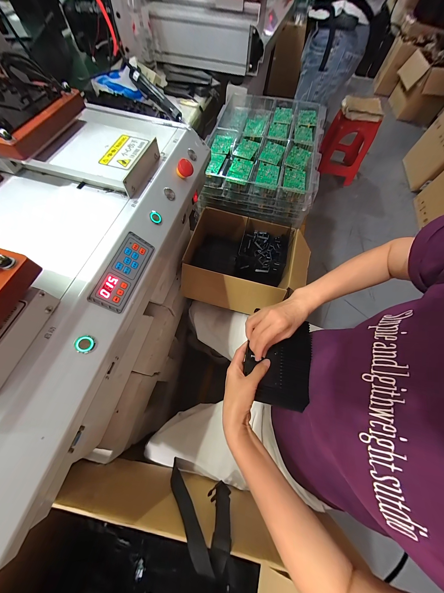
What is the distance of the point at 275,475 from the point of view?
0.953ft

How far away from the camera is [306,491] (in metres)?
0.38

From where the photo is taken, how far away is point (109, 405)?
0.46 m

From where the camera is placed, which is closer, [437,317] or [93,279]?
[437,317]

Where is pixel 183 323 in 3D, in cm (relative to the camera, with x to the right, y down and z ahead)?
(-19.5, 13.8, 99.5)

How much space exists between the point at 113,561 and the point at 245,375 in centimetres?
58.8

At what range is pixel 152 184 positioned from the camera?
1.079 ft

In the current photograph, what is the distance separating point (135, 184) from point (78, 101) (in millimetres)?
173

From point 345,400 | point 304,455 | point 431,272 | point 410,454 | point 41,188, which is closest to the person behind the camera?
point 410,454

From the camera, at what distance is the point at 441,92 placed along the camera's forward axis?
1636mm

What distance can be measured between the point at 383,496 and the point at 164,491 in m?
0.42

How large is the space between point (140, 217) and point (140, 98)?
616 millimetres

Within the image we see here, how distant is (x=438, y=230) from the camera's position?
0.828ft

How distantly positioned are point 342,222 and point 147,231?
1622mm

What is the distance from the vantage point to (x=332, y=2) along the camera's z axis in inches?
25.88

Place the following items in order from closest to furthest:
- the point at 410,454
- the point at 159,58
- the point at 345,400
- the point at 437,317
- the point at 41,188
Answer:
the point at 410,454
the point at 437,317
the point at 345,400
the point at 41,188
the point at 159,58

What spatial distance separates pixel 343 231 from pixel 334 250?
7.35 inches

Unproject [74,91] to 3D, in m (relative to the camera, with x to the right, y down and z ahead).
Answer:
(-0.234, -0.327, 0.315)

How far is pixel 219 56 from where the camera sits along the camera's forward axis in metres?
0.67

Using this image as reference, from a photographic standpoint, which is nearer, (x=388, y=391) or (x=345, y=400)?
(x=388, y=391)

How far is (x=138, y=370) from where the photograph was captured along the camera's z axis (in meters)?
0.54

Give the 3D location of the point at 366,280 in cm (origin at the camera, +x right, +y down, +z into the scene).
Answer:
(28.6, -3.2, 39.0)
